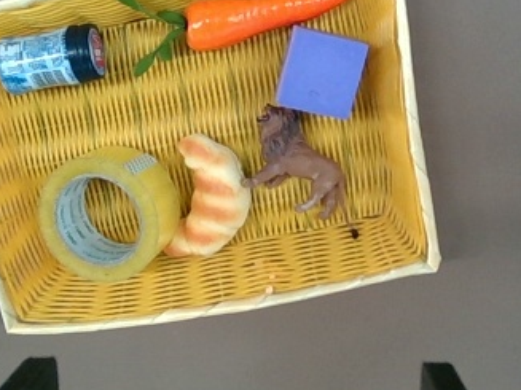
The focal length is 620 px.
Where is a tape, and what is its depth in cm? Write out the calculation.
Position in the image: (102, 260)
Edges: (58, 261), (156, 163)
Apparent span = sqrt((156 - 58)^2 + (261 - 163)^2) = 139 px
True span: about 11.8 cm
Distance from the camera = focal length * true span / apparent span = 620 * 11.8 / 139 = 52.6 cm
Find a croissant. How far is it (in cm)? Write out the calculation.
Position in the image: (220, 206)
Edges: (204, 255), (219, 143)
Apparent span = sqrt((219 - 204)^2 + (255 - 143)^2) = 113 px
True span: about 10.2 cm
Distance from the camera = focal length * true span / apparent span = 620 * 10.2 / 113 = 56.0 cm
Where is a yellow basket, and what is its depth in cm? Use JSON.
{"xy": [3, 140], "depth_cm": 55.5}
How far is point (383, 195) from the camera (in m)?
0.567
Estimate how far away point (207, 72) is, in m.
0.546
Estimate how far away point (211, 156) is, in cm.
53.6
